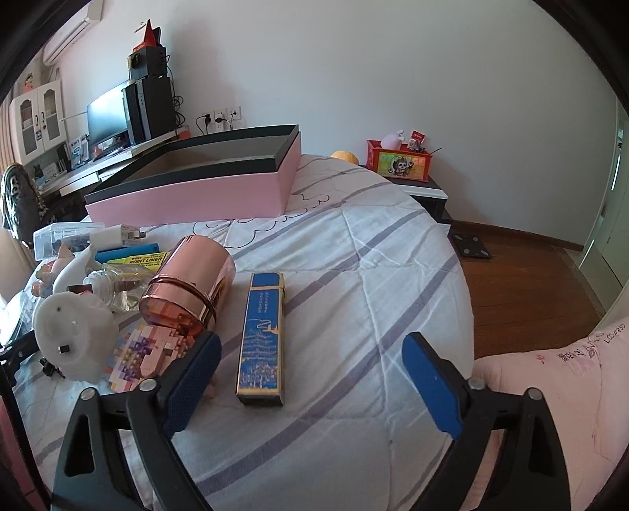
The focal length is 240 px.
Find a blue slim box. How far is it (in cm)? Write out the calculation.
Location: (263, 334)
Edge pixels: (241, 338), (282, 339)
Span in pixels = sqrt((282 - 241)**2 + (339 - 338)**2) = 41 px
True span ~ 2.0 cm
Distance from the camera = focal length * true span / span in pixels = 240 * 2.0 / 41 = 11.7 cm
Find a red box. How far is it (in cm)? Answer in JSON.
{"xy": [400, 164], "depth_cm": 109.9}
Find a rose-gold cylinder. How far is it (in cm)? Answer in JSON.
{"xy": [188, 283], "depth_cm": 11.7}
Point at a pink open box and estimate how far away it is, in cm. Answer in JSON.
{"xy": [196, 188], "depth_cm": 21.0}
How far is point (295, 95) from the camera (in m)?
1.081
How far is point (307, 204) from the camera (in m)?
0.244
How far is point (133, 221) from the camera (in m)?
0.233
